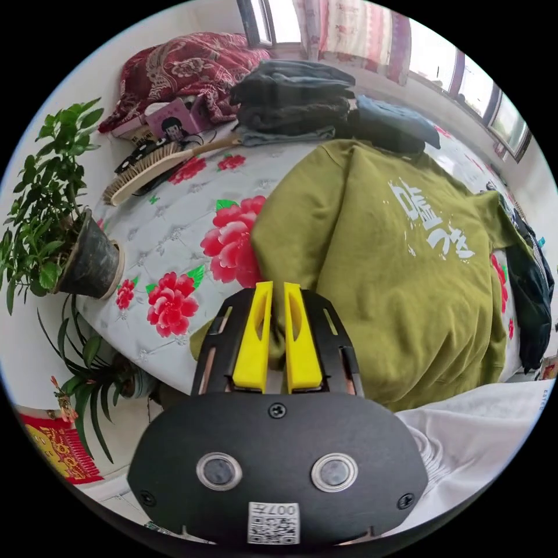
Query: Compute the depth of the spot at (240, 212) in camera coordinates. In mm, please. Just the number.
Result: 399
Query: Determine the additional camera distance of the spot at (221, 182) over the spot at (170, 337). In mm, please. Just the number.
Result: 127
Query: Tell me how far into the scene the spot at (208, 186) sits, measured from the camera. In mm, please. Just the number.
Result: 446
